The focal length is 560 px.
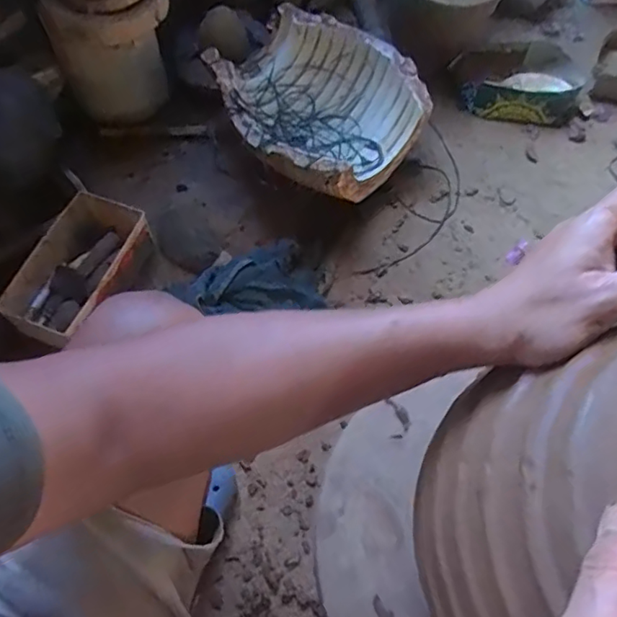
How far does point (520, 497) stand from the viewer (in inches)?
11.50

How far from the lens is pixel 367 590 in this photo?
1.676ft

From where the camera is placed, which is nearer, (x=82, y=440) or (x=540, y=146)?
(x=82, y=440)

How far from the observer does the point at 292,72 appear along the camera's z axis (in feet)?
3.456

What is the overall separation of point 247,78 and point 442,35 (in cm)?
40.6

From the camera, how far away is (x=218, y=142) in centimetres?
103.8

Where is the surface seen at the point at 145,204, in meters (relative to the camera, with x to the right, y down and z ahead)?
(-0.292, -0.186, 1.003)

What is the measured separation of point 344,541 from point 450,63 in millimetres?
994

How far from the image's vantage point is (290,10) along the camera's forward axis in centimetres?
100.7

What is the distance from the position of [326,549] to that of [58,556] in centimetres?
23.7

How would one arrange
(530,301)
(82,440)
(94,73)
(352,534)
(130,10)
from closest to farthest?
(82,440) → (530,301) → (352,534) → (130,10) → (94,73)

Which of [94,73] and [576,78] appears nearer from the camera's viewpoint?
[94,73]

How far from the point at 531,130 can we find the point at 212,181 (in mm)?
632

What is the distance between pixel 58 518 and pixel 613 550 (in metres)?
0.266

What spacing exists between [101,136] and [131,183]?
0.095m

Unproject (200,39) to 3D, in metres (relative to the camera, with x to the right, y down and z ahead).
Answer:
(-0.213, -0.526, 1.106)

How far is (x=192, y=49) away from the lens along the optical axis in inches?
42.83

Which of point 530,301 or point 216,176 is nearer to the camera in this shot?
point 530,301

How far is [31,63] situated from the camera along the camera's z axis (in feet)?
3.023

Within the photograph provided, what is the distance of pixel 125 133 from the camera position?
103.5 centimetres

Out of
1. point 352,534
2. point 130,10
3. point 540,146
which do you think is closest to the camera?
point 352,534

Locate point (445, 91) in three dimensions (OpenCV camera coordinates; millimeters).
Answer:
(290, -459, 1203)

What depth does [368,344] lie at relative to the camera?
0.341 metres
